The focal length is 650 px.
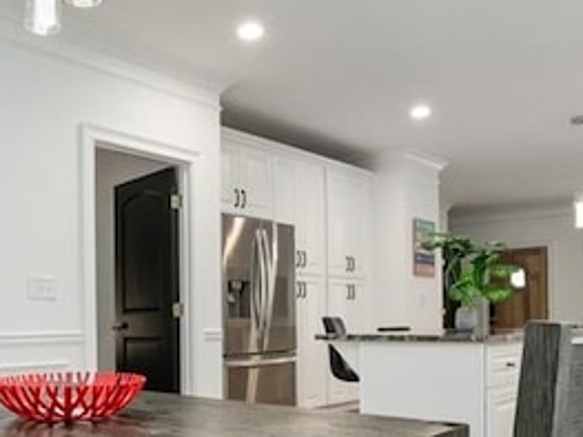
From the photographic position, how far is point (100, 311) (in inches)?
200

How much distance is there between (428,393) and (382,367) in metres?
0.28

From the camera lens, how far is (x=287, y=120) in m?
5.55

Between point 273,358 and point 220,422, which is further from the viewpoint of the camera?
point 273,358

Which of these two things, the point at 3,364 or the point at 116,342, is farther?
the point at 116,342

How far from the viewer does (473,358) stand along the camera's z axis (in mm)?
2907

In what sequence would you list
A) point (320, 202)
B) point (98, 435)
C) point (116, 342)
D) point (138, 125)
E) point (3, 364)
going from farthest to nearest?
point (320, 202) > point (116, 342) > point (138, 125) > point (3, 364) > point (98, 435)

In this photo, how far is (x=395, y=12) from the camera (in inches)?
146

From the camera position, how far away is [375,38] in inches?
159

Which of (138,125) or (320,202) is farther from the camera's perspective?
(320,202)

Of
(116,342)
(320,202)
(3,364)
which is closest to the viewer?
(3,364)

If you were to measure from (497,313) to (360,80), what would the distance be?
240 inches

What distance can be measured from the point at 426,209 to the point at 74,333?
4.39m

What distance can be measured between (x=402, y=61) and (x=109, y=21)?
1.85 metres

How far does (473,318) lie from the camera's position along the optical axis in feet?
10.7

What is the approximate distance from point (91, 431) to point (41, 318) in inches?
90.2

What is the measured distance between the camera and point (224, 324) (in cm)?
448

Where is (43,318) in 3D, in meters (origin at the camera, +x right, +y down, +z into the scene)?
(-1.32, 0.53, 3.28)

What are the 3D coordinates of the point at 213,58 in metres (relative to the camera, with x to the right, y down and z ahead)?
(-0.50, -0.95, 4.16)

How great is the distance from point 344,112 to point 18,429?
445 cm

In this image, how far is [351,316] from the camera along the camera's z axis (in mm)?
6087

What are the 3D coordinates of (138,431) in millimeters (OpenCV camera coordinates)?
(-294, 409, 1177)

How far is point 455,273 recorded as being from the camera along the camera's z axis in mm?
3275
